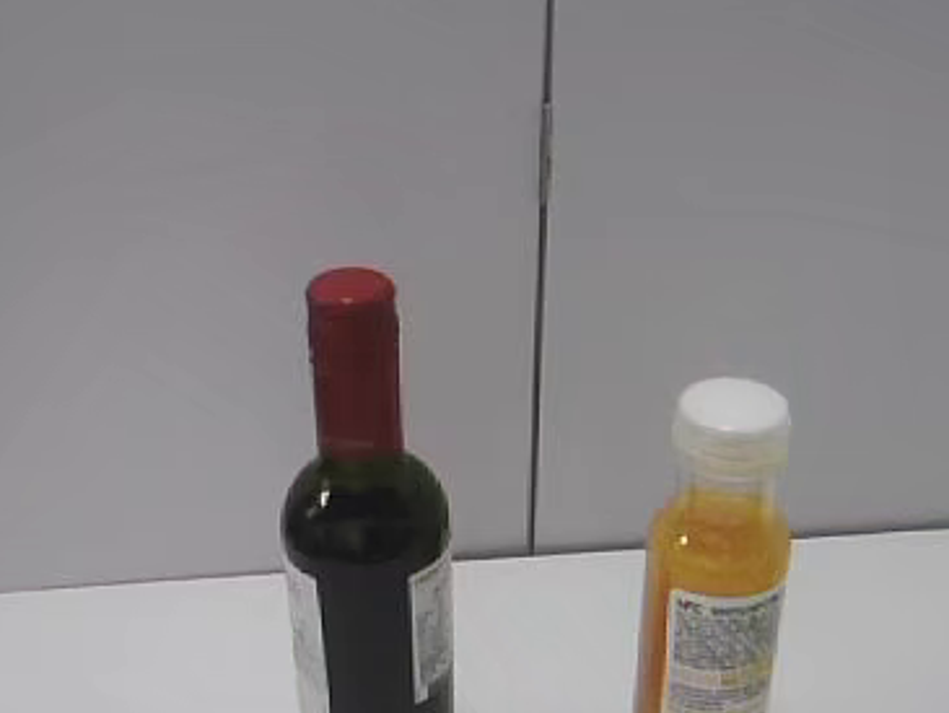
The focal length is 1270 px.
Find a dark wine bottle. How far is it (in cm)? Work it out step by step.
Pixel: (366, 517)
Edges: (286, 559), (450, 555)
Apparent span = sqrt((450 - 286)^2 + (559 - 555)^2) = 164 px
Physical span ≈ 5.5 cm
Depth = focal length * physical span / apparent span = 1270 * 5.5 / 164 = 42.6 cm
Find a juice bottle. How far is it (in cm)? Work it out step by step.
Pixel: (719, 548)
Edges: (643, 597), (777, 609)
Apparent span = sqrt((777 - 643)^2 + (609 - 597)^2) = 135 px
Physical span ≈ 4.6 cm
Depth = focal length * physical span / apparent span = 1270 * 4.6 / 135 = 43.3 cm
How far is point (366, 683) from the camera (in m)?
0.441
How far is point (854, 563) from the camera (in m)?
0.645
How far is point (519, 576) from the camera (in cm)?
63.6
